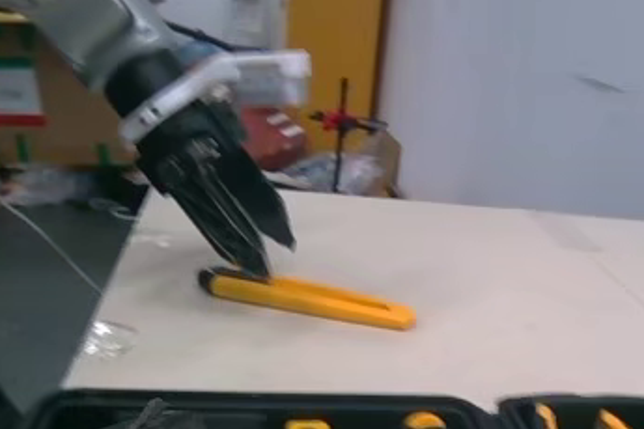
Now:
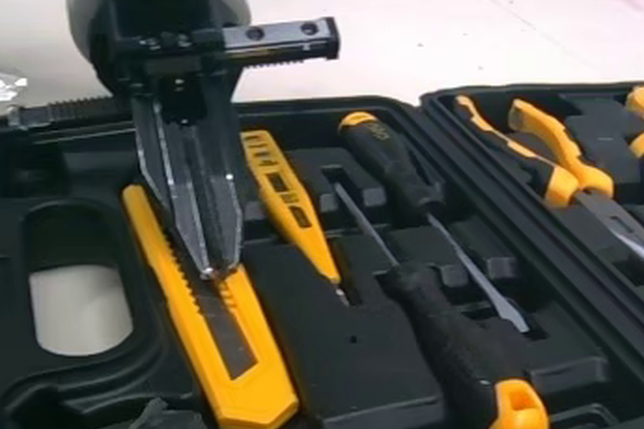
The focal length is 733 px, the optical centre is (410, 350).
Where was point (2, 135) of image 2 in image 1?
[66, 406]
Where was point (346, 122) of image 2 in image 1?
[410, 423]
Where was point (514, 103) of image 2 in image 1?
[601, 416]
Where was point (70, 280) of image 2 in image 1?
out of view
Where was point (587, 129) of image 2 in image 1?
out of view
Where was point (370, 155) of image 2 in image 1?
out of view
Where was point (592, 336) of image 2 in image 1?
out of view
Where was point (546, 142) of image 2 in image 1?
out of view
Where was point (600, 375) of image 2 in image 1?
out of view
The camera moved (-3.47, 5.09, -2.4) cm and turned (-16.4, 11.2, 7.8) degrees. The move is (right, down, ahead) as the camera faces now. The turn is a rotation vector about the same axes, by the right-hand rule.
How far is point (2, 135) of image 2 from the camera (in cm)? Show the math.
In image 1: (66, 406)
Lens distortion: small
Without the rotation = (66, 406) rotated by (16.4, -11.2, -7.8) degrees = (-137, 252)
Parallax in x = -137 - 2 = -139 px
Pixels from centre = -137 - 410 = -547 px
Depth = (focal length × move right - pixels from centre × move ahead) / parallax = (733 × (-3.47) - (-547) × (-2.4)) / (-139) = (-2543.51 - 1312.8) / (-139) = -3856.31 / (-139) = 27.7 cm
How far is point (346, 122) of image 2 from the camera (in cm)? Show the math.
In image 1: (410, 423)
Lens distortion: small
Without the rotation = (410, 423) rotated by (16.4, -11.2, -7.8) degrees = (259, 220)
Parallax in y = 220 - 122 = 98 px
Pixels from centre = 220 - 350 = -130 px
Depth = (focal length × move down - pixels from centre × move ahead) / parallax = (733 × 5.09 - (-130) × (-2.4)) / 98 = (3730.97 - 312) / 98 = 3418.97 / 98 = 34.9 cm
